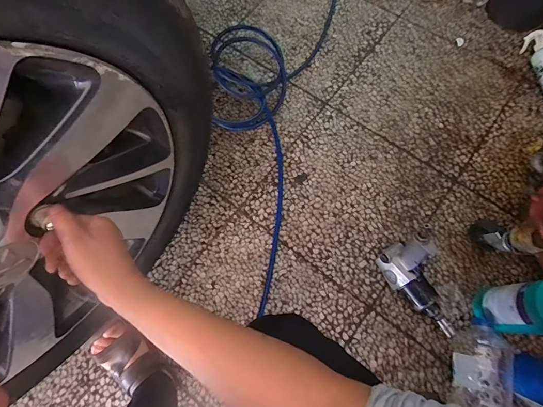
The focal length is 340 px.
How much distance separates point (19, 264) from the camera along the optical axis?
0.349 meters

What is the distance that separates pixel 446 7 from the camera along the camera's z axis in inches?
40.79

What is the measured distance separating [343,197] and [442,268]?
27.7 cm

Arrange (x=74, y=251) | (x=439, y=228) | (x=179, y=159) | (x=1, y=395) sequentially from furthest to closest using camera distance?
(x=439, y=228) > (x=179, y=159) > (x=74, y=251) > (x=1, y=395)

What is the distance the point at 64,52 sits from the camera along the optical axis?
0.830 feet

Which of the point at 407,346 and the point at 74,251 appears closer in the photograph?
the point at 74,251

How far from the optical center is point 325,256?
2.646 ft

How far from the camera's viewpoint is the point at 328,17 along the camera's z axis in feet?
3.361

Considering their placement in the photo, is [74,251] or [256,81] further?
[256,81]

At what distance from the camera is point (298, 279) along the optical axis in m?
0.791

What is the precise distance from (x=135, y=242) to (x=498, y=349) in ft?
2.390

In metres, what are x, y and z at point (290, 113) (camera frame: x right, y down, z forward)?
(0.052, -0.250, 0.932)

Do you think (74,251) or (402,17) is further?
(402,17)

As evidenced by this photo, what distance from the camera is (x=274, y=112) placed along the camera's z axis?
3.040 feet

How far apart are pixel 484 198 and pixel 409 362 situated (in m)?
0.439

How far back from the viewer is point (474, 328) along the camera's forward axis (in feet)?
2.413

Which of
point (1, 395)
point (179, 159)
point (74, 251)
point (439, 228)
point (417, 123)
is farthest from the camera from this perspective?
point (417, 123)

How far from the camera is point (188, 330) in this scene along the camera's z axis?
33.8 centimetres

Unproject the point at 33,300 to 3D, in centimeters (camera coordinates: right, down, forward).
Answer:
(-35.3, 14.5, 48.3)

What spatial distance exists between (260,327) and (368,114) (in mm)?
672

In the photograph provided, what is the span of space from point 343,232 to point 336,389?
1.660ft

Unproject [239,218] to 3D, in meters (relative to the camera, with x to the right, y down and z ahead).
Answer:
(-0.082, 0.038, 0.839)

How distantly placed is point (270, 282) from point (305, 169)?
30.3 centimetres
